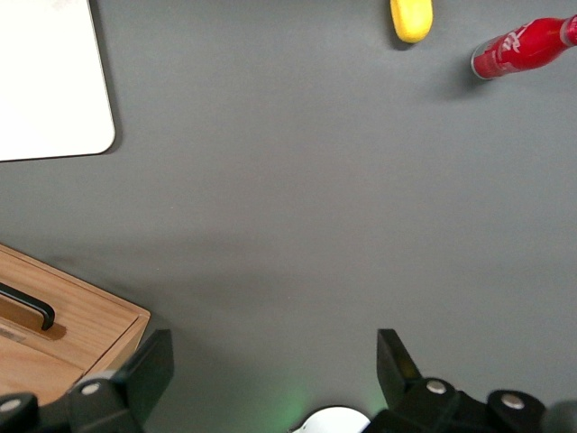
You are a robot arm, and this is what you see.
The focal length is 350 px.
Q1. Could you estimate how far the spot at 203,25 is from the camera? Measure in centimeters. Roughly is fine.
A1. Close to 49 centimeters.

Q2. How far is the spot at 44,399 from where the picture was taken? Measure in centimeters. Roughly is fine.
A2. It's 40 centimeters away.

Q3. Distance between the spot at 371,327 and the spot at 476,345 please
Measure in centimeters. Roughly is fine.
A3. Roughly 19 centimeters.

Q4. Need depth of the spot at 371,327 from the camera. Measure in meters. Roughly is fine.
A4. It's about 0.61 meters away.

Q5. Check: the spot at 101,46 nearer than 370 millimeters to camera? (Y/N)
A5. N

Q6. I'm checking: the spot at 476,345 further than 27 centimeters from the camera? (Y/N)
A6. Y

